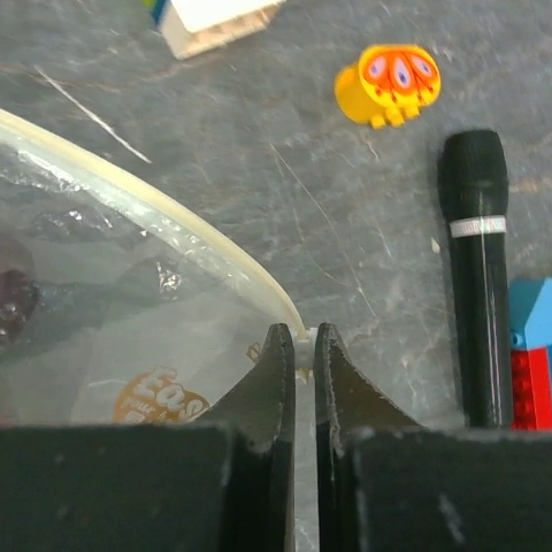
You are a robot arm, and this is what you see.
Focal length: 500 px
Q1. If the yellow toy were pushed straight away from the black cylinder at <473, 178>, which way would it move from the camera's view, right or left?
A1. left

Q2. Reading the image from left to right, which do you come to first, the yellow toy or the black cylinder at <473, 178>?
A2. the yellow toy

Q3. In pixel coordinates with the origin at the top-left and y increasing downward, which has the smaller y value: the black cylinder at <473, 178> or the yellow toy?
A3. the yellow toy

